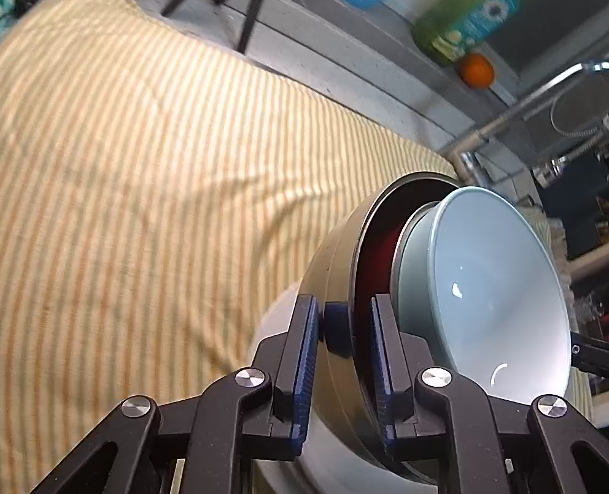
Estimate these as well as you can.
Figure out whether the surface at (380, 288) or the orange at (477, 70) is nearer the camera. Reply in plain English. The surface at (380, 288) is the nearer one.
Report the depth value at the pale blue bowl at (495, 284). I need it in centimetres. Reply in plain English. I'd estimate 15.2 centimeters.
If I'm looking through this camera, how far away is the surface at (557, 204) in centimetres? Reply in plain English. Looks like 67.0 centimeters.
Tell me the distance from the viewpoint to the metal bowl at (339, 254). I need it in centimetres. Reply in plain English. Its depth is about 12.7 centimeters.
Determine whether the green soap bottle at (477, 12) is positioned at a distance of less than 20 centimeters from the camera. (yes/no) No
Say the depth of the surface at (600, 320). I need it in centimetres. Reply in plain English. I'd estimate 64.9 centimeters.
